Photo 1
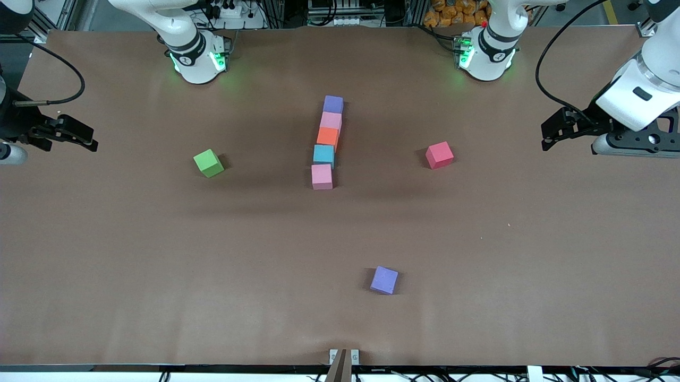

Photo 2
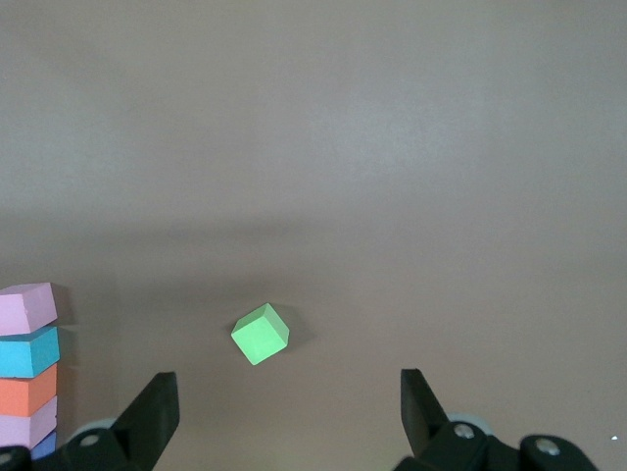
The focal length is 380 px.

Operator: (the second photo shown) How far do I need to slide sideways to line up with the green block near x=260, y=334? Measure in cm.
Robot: 6.8 centimeters to the left
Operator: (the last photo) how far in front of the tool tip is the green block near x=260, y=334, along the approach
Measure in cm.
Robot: 38.1 centimeters
